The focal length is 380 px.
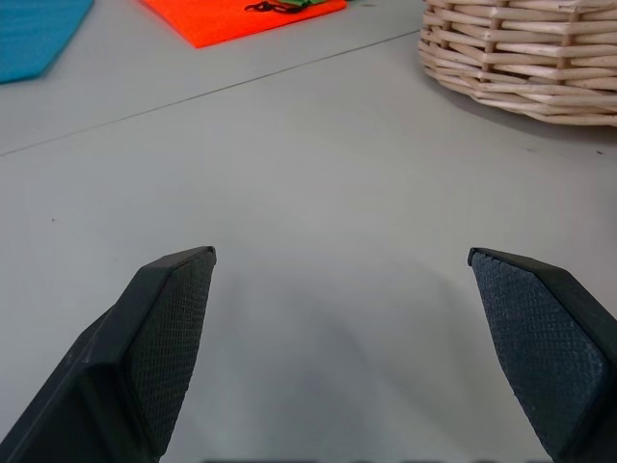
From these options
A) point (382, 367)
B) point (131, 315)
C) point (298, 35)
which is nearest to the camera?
point (131, 315)

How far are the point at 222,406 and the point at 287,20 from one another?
325 millimetres

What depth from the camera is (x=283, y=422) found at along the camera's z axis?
10.1 cm

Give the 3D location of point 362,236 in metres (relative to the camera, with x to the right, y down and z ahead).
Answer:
(0.021, 0.001, 0.150)

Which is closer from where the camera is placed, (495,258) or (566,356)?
(566,356)

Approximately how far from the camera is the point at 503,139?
19.7 cm

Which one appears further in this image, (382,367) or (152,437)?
(382,367)

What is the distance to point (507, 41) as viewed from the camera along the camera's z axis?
7.39 inches

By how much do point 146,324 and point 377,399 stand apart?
0.227 feet

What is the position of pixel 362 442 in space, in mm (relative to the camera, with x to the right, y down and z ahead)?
(14, 54, 98)

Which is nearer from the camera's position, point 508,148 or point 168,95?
point 508,148

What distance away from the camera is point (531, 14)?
0.175 metres

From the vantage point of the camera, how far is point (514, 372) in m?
0.080

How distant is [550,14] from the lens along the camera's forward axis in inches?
6.69

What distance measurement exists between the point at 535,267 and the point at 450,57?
7.13 inches

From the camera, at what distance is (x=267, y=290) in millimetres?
130

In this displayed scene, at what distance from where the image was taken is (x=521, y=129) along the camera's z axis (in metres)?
0.203

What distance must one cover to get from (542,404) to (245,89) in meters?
0.233

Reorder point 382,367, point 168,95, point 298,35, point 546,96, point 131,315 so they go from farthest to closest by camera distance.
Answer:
point 298,35, point 168,95, point 546,96, point 382,367, point 131,315

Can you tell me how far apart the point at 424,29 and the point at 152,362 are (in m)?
0.253

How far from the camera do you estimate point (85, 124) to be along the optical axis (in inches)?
8.80

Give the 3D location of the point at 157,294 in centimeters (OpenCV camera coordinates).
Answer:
(-2.7, 1.1, 6.9)

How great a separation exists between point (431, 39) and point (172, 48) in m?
0.199
